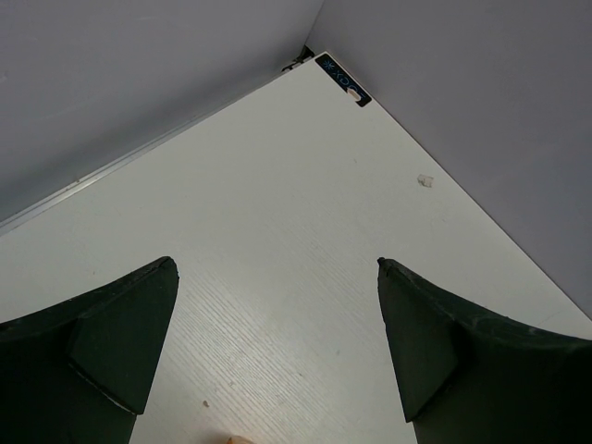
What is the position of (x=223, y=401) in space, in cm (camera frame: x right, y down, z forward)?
(-6.4, 17.2, 35.2)

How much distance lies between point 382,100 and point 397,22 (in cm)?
11.8

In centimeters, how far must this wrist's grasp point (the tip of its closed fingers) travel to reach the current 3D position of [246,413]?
26.7

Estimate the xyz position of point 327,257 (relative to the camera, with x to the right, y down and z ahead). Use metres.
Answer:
(0.048, 0.040, 0.454)

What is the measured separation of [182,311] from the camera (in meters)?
0.372

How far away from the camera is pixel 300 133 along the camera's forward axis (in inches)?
20.36

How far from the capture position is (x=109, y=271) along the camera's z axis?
363 mm

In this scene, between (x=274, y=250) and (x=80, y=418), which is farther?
(x=274, y=250)

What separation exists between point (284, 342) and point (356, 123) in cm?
35.0

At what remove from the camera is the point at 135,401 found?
0.111 metres

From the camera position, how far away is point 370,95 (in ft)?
1.975

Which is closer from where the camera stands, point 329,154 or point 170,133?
point 170,133

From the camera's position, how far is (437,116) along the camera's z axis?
1.802 ft

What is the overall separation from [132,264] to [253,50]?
1.108 ft

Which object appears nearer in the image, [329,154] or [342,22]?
[329,154]

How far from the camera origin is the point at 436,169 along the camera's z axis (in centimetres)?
58.5

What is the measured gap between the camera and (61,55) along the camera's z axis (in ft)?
0.969

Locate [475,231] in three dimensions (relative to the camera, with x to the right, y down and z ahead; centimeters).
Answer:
(29.0, 1.0, 56.1)

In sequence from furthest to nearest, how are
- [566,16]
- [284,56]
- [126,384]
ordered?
[284,56] > [566,16] > [126,384]

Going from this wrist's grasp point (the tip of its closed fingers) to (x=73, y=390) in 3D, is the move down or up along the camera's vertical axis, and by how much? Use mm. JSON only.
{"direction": "down", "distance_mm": 20}

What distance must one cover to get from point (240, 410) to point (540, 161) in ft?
1.629

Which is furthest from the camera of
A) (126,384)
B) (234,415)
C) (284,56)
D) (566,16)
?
(284,56)

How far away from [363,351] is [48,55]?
0.418 meters

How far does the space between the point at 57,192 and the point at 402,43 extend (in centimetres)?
49.4

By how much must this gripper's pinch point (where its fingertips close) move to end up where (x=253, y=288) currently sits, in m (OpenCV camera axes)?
(-0.034, 0.053, 0.257)

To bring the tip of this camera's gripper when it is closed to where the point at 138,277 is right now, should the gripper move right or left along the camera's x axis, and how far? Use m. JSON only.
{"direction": "left", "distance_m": 0.043}

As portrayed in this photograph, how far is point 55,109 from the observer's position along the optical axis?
1.084 ft
